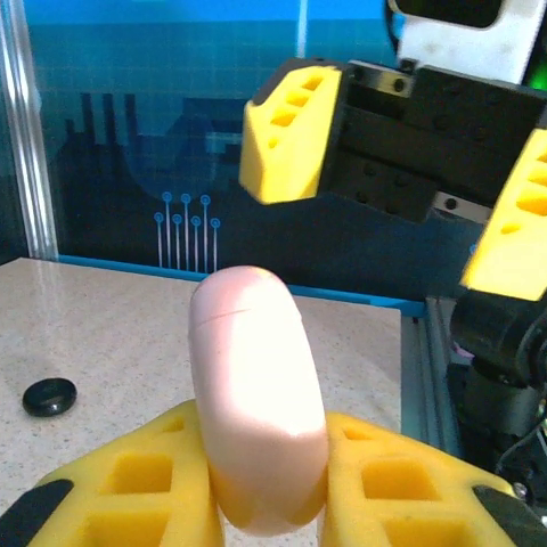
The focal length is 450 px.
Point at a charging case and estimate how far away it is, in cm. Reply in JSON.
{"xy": [255, 410], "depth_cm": 6.3}
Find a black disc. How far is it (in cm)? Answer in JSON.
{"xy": [49, 396], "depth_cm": 42.2}
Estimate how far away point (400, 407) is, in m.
0.47
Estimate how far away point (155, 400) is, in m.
0.45
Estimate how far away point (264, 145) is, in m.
0.16
